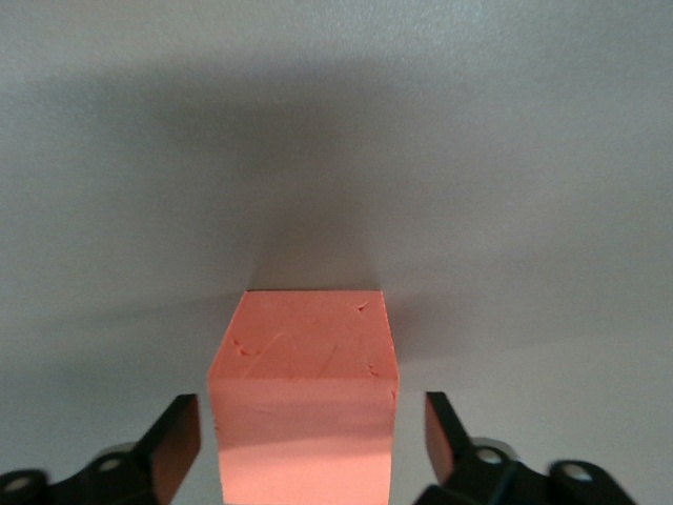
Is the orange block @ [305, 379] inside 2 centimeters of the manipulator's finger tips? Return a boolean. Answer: false
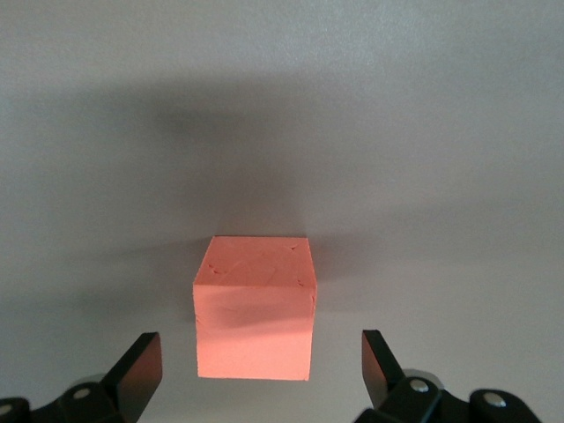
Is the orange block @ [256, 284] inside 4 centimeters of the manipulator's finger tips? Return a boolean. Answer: true
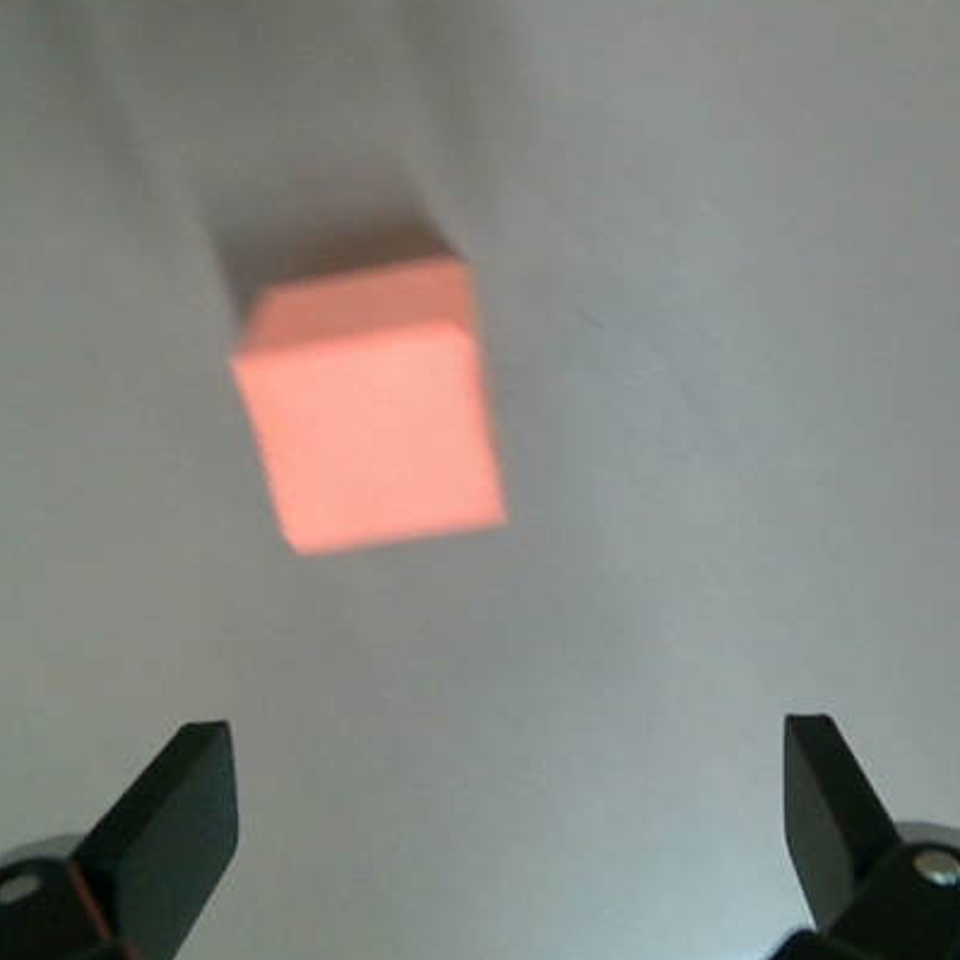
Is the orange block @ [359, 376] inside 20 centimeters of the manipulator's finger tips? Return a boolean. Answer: true
